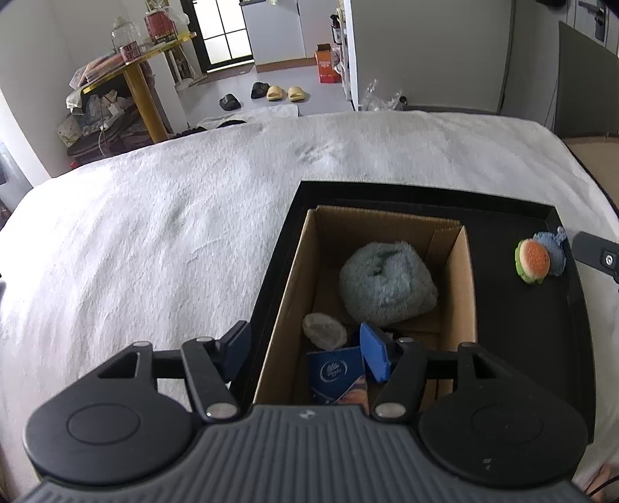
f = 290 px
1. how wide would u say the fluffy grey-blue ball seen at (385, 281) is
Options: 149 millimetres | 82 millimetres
82 millimetres
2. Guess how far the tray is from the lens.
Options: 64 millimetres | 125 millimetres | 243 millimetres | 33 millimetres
243 millimetres
